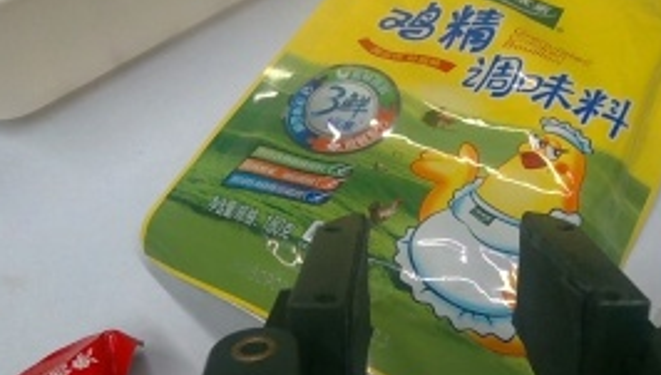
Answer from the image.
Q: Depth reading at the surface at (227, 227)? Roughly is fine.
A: around 17 cm
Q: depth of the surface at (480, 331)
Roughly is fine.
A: around 14 cm
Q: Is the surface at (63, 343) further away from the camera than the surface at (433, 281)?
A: yes
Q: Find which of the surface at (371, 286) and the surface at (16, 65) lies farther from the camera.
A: the surface at (16, 65)
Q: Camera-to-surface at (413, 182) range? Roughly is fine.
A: around 17 cm
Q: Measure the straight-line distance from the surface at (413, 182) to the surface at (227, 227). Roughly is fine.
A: around 6 cm
